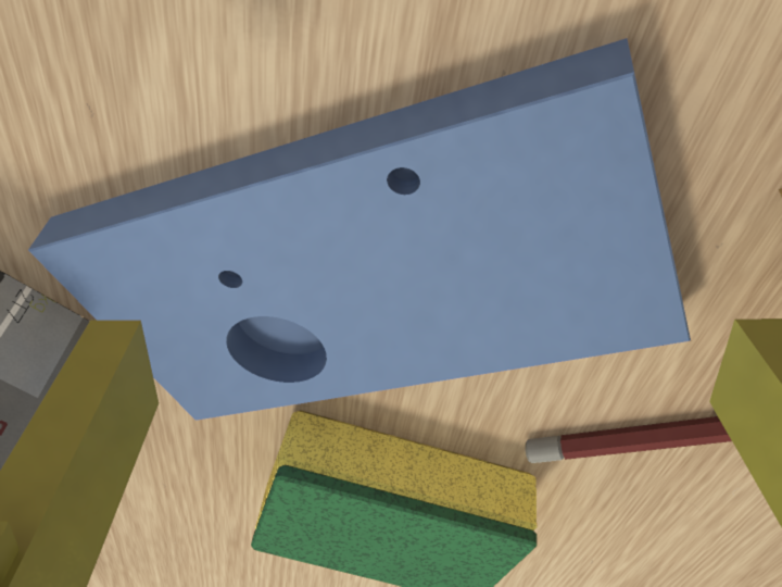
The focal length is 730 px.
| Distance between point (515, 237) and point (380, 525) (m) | 0.133 |
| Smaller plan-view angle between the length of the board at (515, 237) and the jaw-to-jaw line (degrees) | 23 |
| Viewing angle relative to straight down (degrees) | 46 |
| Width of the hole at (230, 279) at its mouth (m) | 0.007 |
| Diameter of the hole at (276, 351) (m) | 0.031 |
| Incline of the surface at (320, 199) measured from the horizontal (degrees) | 0 |
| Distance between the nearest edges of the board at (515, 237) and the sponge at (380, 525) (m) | 0.019 |
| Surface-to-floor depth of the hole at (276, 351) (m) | 0.012 |
